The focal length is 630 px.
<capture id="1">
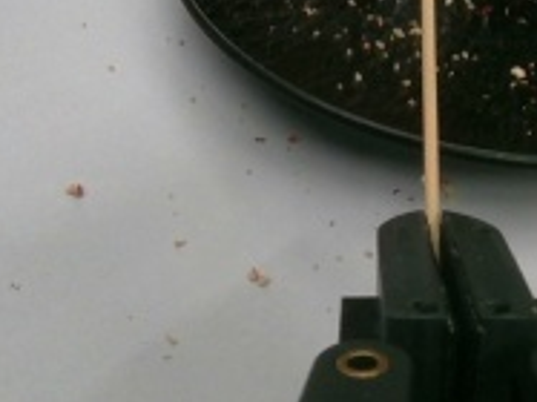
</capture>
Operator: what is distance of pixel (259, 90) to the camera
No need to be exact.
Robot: around 8 in
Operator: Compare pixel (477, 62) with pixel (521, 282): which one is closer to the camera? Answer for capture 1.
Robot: pixel (521, 282)
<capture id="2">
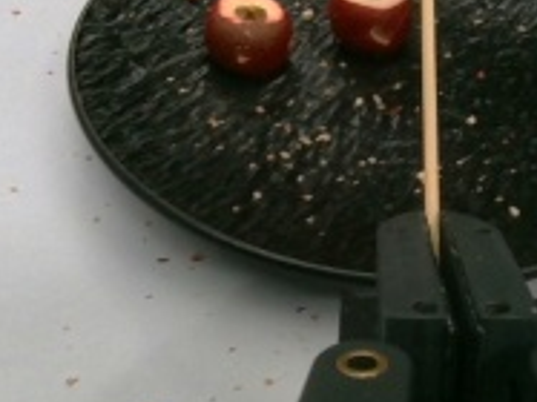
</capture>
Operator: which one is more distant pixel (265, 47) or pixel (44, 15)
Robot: pixel (44, 15)
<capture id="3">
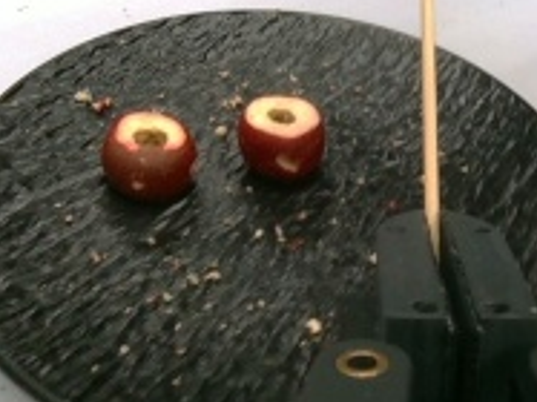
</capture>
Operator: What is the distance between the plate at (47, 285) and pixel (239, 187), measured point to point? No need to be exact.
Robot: around 3 in
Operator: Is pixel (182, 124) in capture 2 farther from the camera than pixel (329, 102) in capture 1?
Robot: yes
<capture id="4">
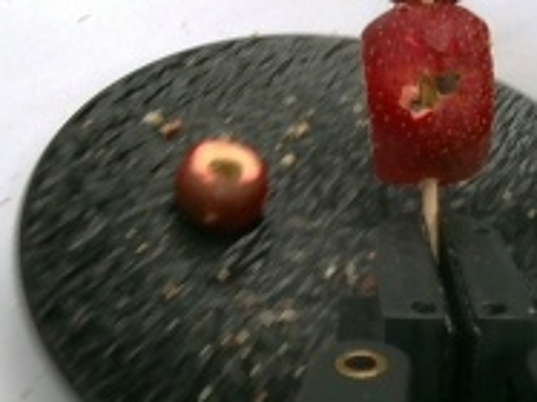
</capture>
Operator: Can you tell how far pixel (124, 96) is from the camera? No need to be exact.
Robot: around 9 in
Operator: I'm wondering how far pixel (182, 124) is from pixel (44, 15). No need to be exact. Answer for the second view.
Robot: around 4 in
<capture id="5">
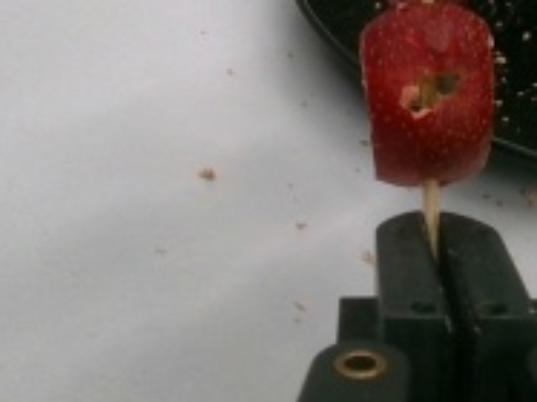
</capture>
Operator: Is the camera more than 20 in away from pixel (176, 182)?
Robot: no
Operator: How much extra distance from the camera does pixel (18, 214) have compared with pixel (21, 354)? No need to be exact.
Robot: around 1 in
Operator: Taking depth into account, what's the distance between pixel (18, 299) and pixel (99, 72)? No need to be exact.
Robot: around 3 in
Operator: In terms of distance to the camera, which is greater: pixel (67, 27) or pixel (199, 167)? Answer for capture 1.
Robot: pixel (67, 27)
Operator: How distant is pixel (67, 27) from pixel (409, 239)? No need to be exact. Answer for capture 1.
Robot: around 6 in
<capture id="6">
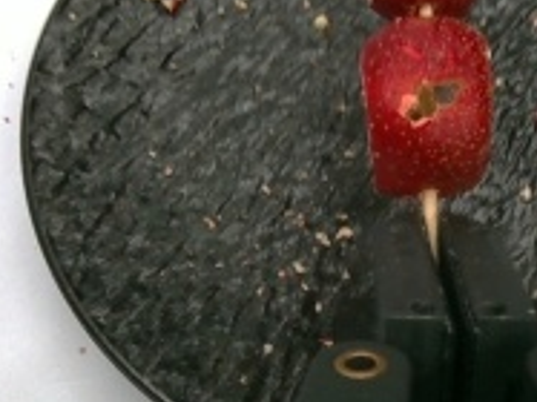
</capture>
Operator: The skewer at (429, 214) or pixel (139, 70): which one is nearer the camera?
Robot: the skewer at (429, 214)
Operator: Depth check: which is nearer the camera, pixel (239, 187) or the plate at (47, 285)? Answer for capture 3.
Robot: the plate at (47, 285)
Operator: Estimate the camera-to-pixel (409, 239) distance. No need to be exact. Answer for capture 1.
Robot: around 4 in
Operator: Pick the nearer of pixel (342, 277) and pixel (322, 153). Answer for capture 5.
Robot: pixel (342, 277)
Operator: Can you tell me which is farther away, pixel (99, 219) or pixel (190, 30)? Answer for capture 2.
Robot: pixel (190, 30)
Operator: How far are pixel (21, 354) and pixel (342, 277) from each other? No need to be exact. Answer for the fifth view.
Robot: around 3 in
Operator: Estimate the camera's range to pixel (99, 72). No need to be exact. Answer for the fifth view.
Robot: around 8 in
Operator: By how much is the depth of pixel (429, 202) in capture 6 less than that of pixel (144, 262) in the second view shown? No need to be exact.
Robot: 3 in
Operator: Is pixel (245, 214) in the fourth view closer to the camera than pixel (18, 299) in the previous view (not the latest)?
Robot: no
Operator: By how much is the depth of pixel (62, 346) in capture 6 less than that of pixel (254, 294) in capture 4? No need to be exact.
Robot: 1 in
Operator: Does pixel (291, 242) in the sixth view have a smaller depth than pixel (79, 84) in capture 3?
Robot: yes
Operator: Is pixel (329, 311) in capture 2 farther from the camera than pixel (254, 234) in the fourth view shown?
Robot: no
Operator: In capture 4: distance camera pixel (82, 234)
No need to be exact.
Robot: around 8 in
